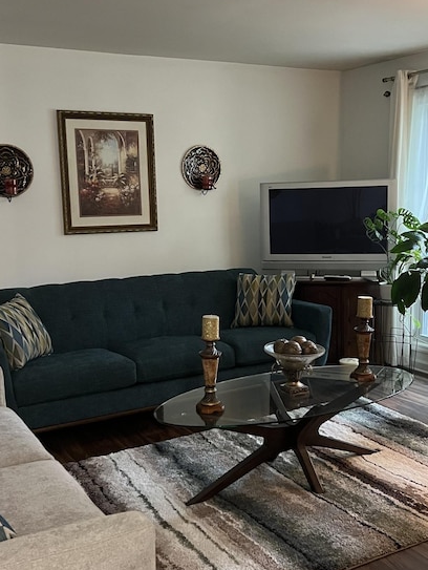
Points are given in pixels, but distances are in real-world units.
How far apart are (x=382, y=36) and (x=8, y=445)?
11.2 feet

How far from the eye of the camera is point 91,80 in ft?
15.3

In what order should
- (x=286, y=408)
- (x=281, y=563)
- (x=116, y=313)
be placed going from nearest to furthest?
(x=281, y=563), (x=286, y=408), (x=116, y=313)

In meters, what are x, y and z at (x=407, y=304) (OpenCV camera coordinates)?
(1.28, 0.13, 4.26)

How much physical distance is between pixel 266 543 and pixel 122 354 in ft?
6.13

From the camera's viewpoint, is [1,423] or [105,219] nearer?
[1,423]

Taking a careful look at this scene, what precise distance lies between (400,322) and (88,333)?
245 centimetres

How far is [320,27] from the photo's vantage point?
4.05 metres

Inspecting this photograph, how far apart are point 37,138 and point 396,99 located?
270cm

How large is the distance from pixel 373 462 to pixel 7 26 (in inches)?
128

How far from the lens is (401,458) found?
348 centimetres

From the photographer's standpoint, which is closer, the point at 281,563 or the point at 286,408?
the point at 281,563

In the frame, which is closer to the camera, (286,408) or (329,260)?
(286,408)

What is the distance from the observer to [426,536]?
2706mm

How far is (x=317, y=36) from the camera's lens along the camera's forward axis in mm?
4281

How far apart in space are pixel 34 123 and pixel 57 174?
1.22ft

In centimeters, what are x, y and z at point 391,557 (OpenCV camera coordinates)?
(71, 109, 258)

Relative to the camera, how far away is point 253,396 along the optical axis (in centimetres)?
318

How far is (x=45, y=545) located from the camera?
1.59m

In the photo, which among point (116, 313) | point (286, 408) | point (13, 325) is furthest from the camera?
point (116, 313)

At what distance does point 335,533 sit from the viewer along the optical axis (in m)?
2.74

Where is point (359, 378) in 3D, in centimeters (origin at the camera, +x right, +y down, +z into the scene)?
(76, 49, 336)

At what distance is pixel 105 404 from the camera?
3938 mm
